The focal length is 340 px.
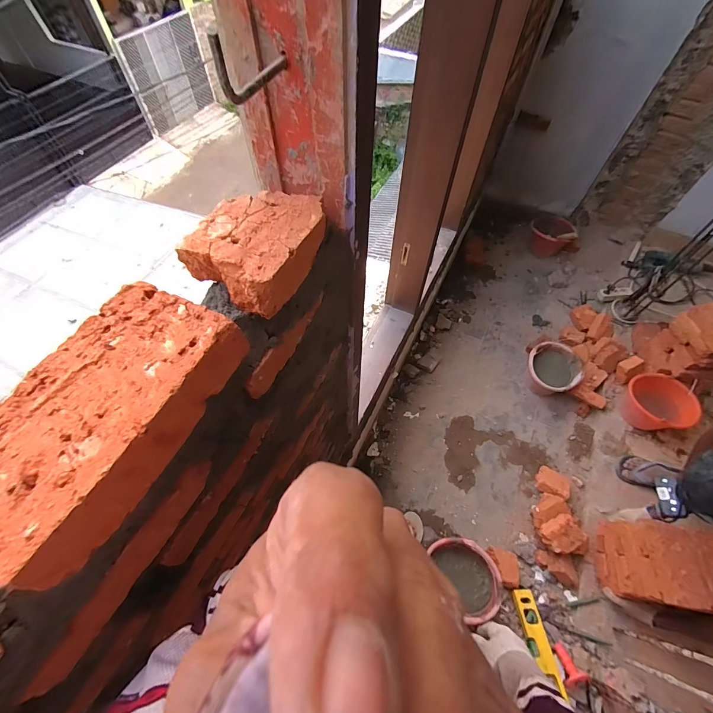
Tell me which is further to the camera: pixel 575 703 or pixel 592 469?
pixel 592 469

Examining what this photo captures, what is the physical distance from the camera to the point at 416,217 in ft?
3.23

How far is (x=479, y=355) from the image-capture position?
73.90 inches

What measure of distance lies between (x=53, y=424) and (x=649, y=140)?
2791 millimetres

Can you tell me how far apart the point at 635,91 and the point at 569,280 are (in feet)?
3.25

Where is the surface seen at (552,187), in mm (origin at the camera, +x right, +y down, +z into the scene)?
(1327, -1143, 2271)

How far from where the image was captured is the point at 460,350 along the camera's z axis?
1.88 metres

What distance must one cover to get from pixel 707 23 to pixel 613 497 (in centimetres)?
211.5

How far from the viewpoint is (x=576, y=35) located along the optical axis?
1661 millimetres

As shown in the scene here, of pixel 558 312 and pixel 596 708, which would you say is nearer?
pixel 596 708

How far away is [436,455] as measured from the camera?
154.0cm

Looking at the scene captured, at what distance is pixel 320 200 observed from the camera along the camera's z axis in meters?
0.34

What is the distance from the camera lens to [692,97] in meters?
1.69

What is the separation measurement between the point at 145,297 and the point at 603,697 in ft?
5.42

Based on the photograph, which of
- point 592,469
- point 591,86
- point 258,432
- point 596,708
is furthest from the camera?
point 591,86

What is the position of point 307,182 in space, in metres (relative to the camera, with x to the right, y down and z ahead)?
(-0.055, -0.192, 0.371)

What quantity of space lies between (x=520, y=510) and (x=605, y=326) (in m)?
1.18

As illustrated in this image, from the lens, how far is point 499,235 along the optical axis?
2552 millimetres

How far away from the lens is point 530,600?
1.21 meters

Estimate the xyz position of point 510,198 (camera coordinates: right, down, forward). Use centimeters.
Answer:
(110.7, -114.1, 242.0)

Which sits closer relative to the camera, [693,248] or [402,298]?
[402,298]

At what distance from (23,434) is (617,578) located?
158.5cm

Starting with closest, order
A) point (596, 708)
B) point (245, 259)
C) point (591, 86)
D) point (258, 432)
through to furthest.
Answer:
point (245, 259)
point (258, 432)
point (596, 708)
point (591, 86)
